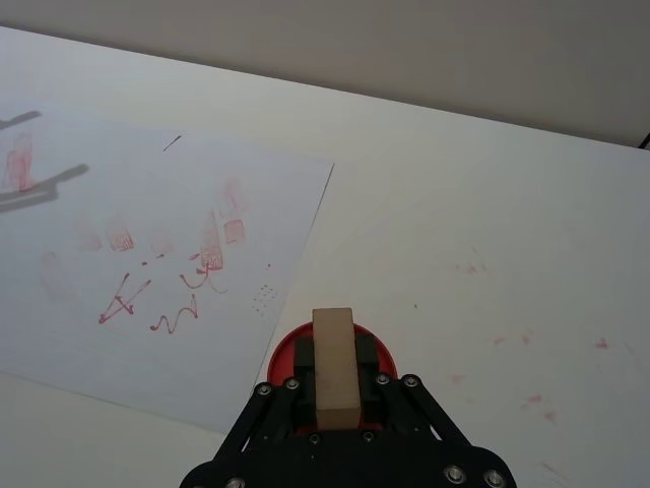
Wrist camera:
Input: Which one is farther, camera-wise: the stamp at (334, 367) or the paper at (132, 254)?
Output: the paper
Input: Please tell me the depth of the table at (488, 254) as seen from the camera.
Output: 10.4 inches
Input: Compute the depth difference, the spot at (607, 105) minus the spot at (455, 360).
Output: 5.5 inches
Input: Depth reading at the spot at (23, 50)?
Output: 14.6 inches
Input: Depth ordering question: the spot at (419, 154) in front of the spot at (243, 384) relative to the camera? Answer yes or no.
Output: no
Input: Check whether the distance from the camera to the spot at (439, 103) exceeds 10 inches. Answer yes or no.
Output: yes
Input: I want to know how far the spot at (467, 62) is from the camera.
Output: 13.8 inches
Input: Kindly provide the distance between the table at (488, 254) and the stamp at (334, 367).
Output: 6.2 inches
